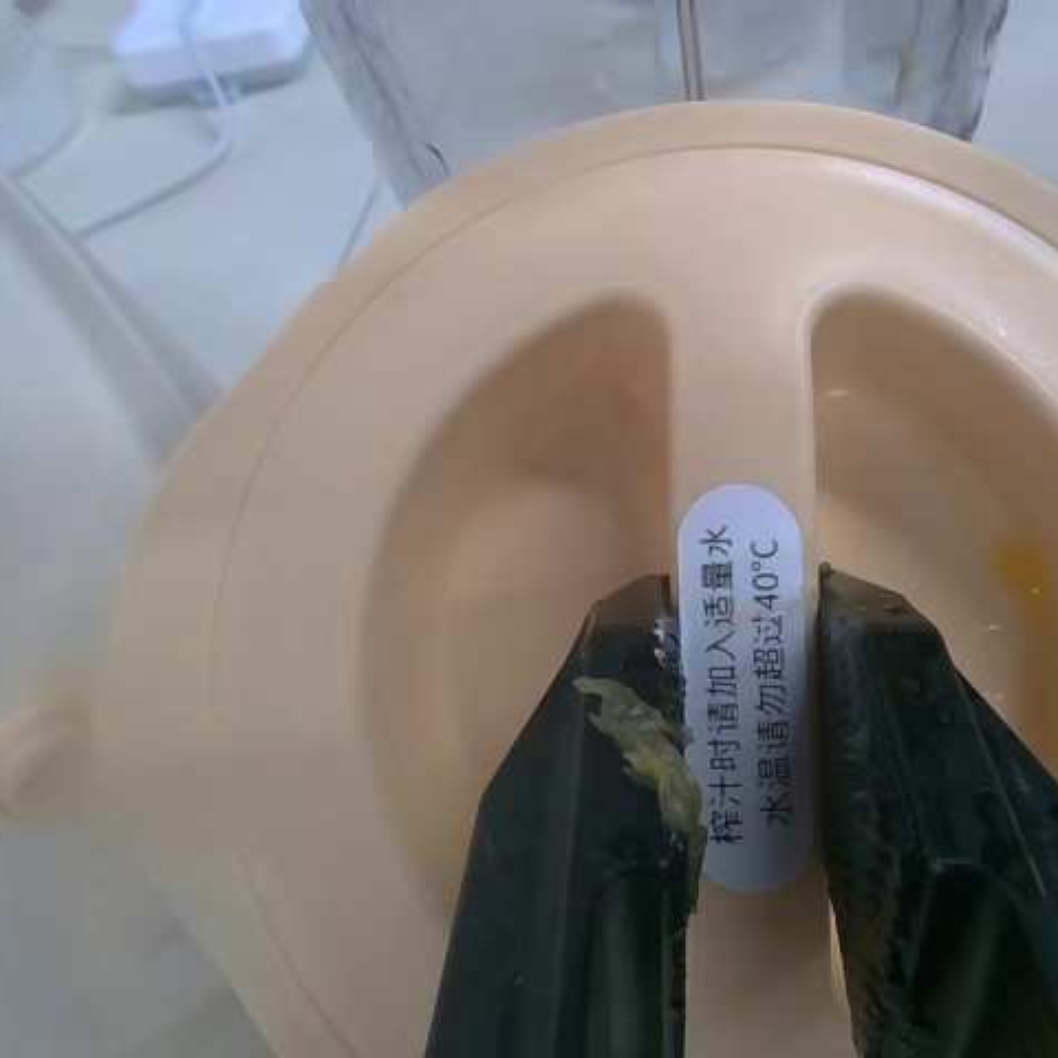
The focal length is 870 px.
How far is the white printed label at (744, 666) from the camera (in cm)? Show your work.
Actual span ≈ 4.1 cm
Edge pixels: (736, 485), (754, 890)
Span in the image = √((754 - 736)² + (890 - 485)²) = 405 px
Depth = focal length · actual span / span in the image = 870 · 4.1 / 405 = 8.8 cm
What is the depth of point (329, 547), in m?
0.10
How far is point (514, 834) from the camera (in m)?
0.06
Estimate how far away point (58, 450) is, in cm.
11.5
